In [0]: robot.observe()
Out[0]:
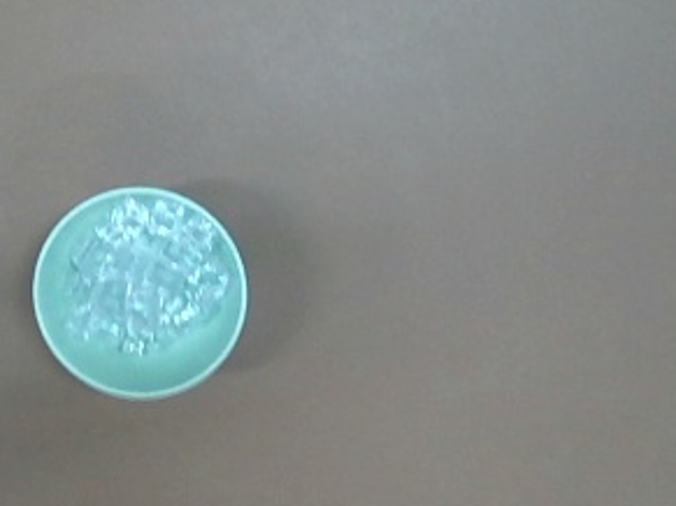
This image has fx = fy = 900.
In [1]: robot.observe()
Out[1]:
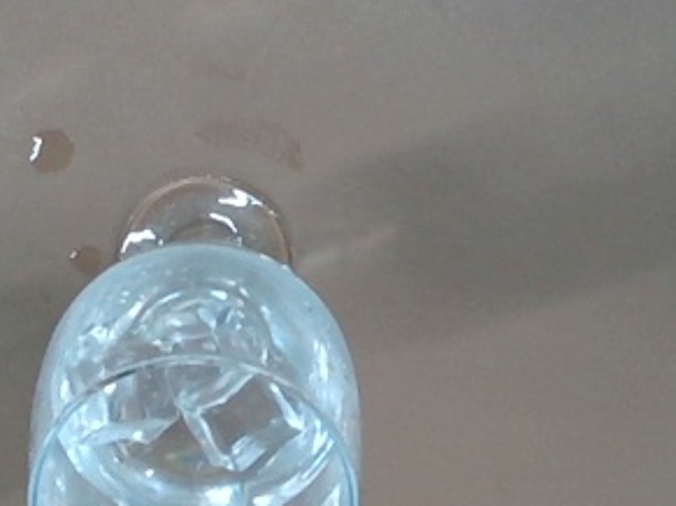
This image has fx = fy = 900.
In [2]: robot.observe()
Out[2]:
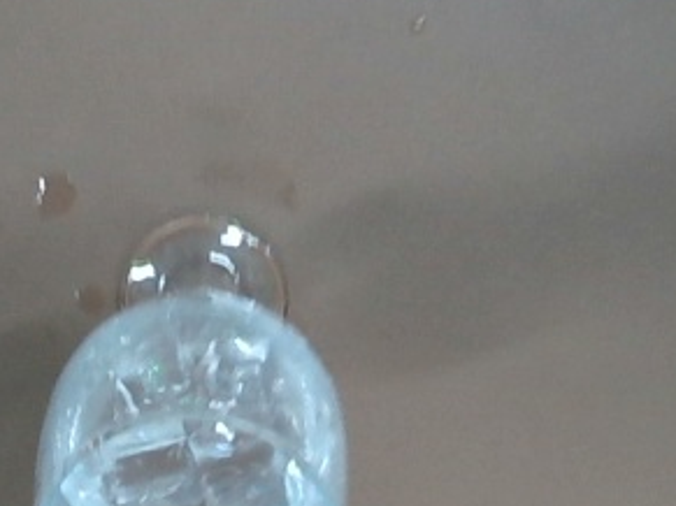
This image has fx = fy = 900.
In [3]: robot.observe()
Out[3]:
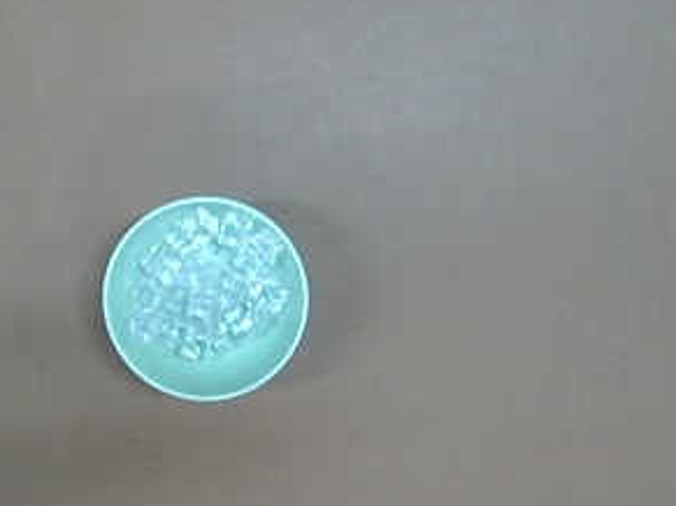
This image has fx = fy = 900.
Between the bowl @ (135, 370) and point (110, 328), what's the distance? approx 32 millimeters
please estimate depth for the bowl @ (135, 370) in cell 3 Close to 584 millimeters.
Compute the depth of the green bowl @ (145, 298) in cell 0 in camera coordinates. About 580 millimeters from the camera.
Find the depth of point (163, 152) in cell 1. I'd estimate 348 millimeters.
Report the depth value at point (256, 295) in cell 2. It's 373 millimeters away.
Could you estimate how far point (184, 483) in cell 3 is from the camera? Roughly 643 millimeters from the viewpoint.
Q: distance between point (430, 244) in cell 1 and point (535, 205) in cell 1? 45 millimeters or so.
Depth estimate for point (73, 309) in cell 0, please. It's roughly 576 millimeters from the lens.
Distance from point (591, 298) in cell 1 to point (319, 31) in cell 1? Looks like 158 millimeters.
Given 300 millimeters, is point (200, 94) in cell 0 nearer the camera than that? No
